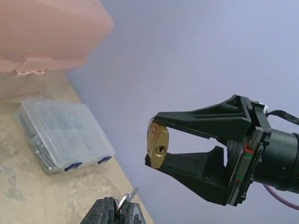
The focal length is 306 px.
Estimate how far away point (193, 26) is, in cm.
70.6
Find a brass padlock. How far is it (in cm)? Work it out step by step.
Pixel: (157, 143)
Edge pixels: (156, 168), (158, 123)
Size in the image = √((158 − 156)² + (168 − 123)²) = 45 px
True size ≈ 4.2 cm
Depth = focal length × true size ÷ size in the image = 306 × 4.2 ÷ 45 = 28.6 cm
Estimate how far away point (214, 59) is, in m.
0.693
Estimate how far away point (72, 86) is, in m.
0.849
